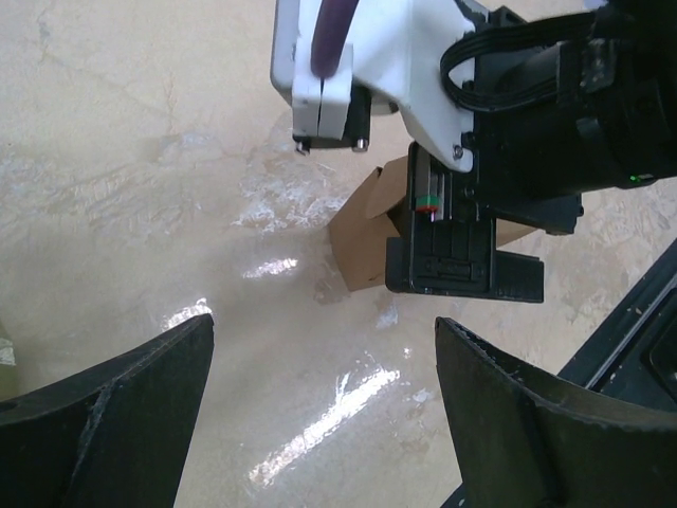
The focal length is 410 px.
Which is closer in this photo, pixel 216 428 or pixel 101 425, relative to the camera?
pixel 101 425

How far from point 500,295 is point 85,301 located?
0.255 metres

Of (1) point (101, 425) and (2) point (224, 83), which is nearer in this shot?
(1) point (101, 425)

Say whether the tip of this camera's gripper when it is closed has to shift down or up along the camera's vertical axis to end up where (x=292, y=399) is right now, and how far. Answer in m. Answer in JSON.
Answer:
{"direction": "down", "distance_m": 0.078}

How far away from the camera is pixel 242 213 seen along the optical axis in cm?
32.3

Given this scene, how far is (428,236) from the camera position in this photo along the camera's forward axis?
0.530 ft

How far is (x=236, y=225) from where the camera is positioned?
1.045 ft

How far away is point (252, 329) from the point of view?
11.85 inches

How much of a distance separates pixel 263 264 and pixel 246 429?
118 mm

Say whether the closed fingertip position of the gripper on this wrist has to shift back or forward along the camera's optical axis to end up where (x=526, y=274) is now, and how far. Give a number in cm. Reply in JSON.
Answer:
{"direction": "forward", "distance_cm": 5.6}

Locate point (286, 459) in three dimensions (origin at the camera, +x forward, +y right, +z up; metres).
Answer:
(0.284, -0.041, -0.140)

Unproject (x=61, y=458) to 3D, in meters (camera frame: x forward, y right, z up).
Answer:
(0.067, -0.047, -0.033)

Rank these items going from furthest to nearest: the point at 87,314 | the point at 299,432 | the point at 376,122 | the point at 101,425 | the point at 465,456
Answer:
the point at 376,122 > the point at 299,432 > the point at 87,314 > the point at 465,456 > the point at 101,425

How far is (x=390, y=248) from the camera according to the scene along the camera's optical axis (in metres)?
0.167

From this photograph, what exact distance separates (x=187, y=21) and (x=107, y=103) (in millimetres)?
108

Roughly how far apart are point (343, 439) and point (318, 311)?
0.096m

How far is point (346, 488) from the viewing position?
0.960 feet

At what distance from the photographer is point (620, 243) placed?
1.563 feet

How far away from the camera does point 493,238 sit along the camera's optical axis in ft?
0.594

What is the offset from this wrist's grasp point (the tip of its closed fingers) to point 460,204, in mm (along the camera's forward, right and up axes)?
(3, 51, 44)

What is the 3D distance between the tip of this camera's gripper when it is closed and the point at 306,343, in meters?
0.170

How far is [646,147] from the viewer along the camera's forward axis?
123 millimetres

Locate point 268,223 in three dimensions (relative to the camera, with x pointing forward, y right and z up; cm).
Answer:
(32.8, -6.1, 2.7)

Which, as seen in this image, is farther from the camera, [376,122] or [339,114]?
[376,122]

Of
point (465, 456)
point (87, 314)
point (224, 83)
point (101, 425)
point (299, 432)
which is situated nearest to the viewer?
point (101, 425)

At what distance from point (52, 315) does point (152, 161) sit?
0.127 meters

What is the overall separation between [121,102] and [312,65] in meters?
0.267
